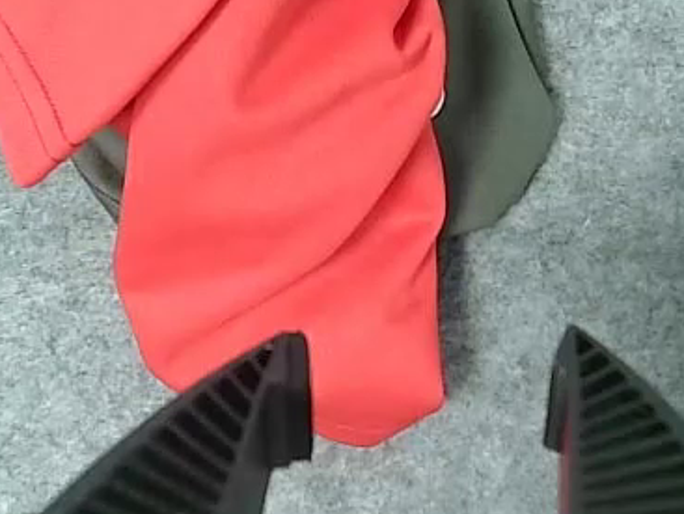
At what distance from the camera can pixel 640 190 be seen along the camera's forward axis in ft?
0.928

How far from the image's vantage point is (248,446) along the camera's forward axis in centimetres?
10.7

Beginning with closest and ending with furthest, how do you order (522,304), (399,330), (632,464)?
(632,464) < (399,330) < (522,304)

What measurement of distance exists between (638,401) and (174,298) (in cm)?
15.5

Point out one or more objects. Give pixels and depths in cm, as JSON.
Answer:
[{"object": "dark shirt", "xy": [485, 86], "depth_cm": 26.4}, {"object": "red shirt", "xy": [271, 101], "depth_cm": 20.9}]

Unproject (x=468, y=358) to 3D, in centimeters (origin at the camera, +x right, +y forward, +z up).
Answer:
(4.2, 28.2, -3.4)

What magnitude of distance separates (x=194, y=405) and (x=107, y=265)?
201mm

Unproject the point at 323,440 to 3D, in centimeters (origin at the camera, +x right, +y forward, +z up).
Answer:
(-0.6, 28.5, -6.1)

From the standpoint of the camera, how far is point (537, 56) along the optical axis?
0.285 m

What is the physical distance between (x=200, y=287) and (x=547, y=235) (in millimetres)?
120

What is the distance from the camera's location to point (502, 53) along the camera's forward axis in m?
0.266

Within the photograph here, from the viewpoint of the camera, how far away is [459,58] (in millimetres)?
263

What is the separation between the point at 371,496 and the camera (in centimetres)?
28.0

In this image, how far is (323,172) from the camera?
0.222 m

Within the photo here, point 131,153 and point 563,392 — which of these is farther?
point 131,153

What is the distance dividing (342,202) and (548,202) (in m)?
0.092

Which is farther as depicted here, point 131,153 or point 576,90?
point 576,90

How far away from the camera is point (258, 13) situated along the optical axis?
0.196 meters
